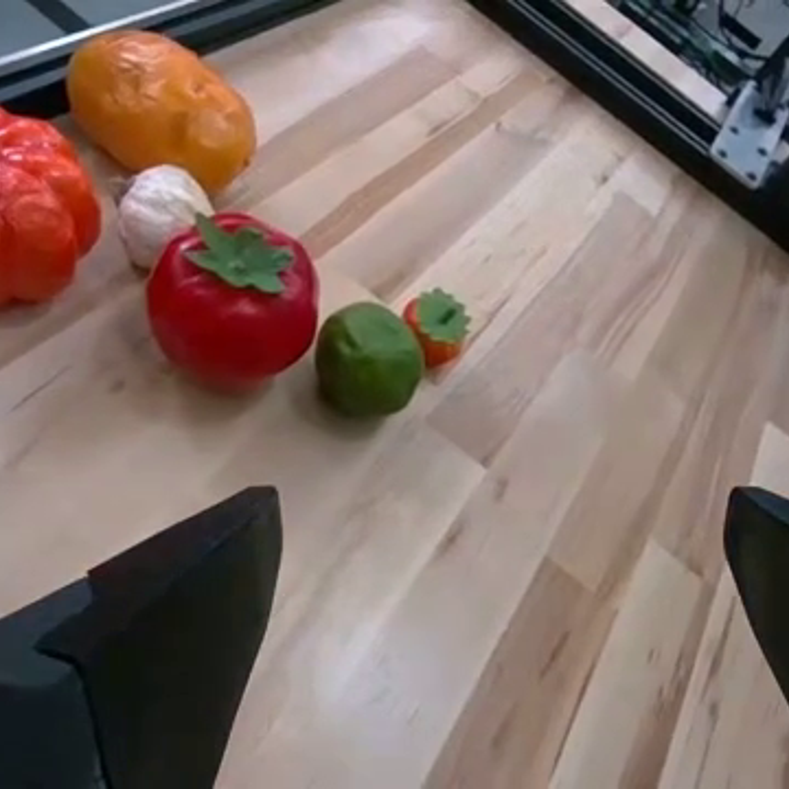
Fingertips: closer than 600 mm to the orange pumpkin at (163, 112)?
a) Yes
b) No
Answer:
a
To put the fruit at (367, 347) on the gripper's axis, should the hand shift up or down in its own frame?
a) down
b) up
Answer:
a
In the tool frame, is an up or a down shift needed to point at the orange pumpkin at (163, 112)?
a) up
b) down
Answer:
a
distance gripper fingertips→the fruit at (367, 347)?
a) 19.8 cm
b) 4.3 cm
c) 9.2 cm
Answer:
a
